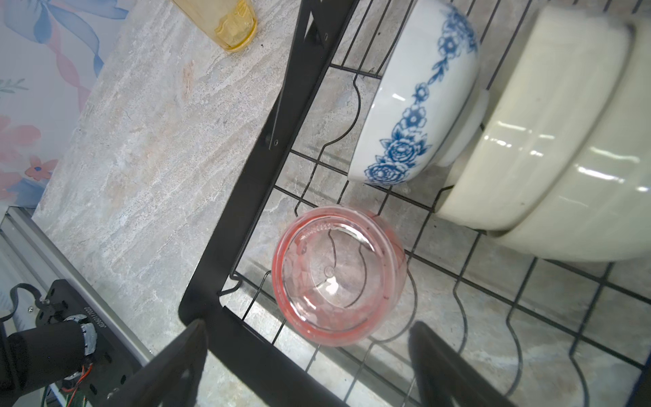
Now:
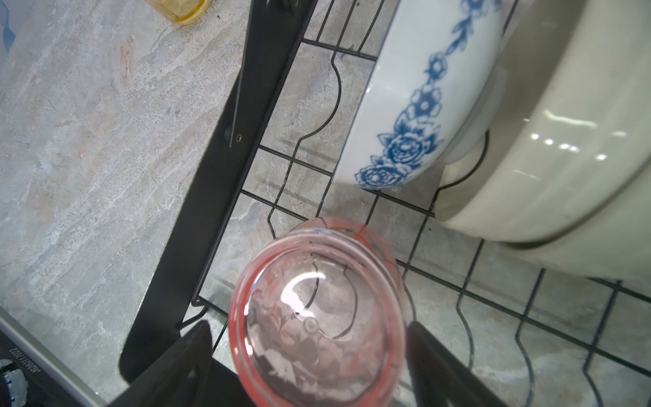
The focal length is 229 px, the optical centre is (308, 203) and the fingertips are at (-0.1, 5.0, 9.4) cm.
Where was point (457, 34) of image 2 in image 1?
[436, 70]
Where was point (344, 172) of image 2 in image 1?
[356, 169]
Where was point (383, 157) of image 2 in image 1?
[385, 157]
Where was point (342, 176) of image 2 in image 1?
[355, 173]
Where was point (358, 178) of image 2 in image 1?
[367, 173]
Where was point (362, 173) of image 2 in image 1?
[370, 170]
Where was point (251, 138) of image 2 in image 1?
[284, 143]
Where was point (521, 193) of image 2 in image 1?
[485, 183]
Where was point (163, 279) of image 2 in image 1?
[209, 255]
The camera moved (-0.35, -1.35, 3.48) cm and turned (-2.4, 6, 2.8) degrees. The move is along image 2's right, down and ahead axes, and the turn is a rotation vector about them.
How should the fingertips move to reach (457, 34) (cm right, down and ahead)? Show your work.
Match in image 1: (436, 70)
Lens distortion: small
With the camera's turn undone = (436, 70) rotated by (2.4, -6, -2.8) degrees = (402, 58)
Shift in x = 402 - 457 = -55 px
Pixels from centre = 402 - 308 = 94 px
Depth = (focal length · move right - pixels from centre · move ahead) / shift = (229 · (-0.35) - 94 · 3.48) / (-55) = (-80.15 - 327.12) / (-55) = -407.27 / (-55) = 7.4 cm
Right of the camera ≈ 4.9 cm
Down from the camera ≈ -5.2 cm
From the fingertips = (right, down, depth) - fingertips = (4.9, -5.2, 7.4) - (-0.1, 5.0, 9.4) = (5.0, -10.2, -2.0) cm
If I closed now, would that point be between the fingertips? no
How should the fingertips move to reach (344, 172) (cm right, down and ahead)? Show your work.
Match in image 1: (356, 169)
Lens distortion: small
With the camera's turn undone = (356, 169) rotated by (2.4, -6, -2.8) degrees = (330, 158)
Shift in x = 330 - 344 = -14 px
Pixels from centre = 330 - 308 = 22 px
Depth = (focal length · move right - pixels from centre · move ahead) / shift = (229 · (-0.35) - 22 · 3.48) / (-14) = (-80.15 - 76.56) / (-14) = -156.71 / (-14) = 11.2 cm
Right of the camera = (x - centre x) · depth / focal length = (344 - 308) · 11.2 / 229 = 1.8 cm
Down from the camera = (y - centre y) · depth / focal length = (172 - 203) · 11.2 / 229 = -1.5 cm
From the fingertips = (right, down, depth) - fingertips = (1.8, -1.5, 11.2) - (-0.1, 5.0, 9.4) = (1.9, -6.5, 1.8) cm
If I closed now, would that point be between the fingertips? no
